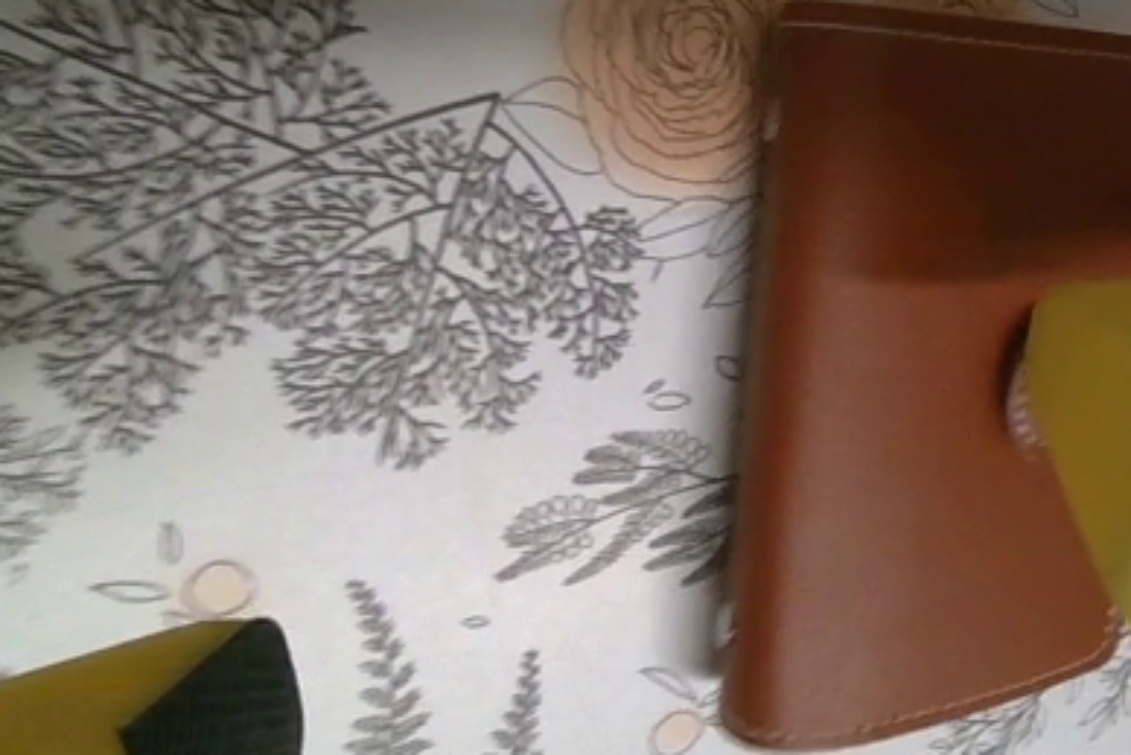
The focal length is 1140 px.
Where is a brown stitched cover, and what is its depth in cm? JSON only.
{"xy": [960, 164], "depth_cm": 15.6}
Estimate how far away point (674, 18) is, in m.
0.149
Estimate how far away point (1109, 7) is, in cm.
18.7
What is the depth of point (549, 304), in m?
0.149
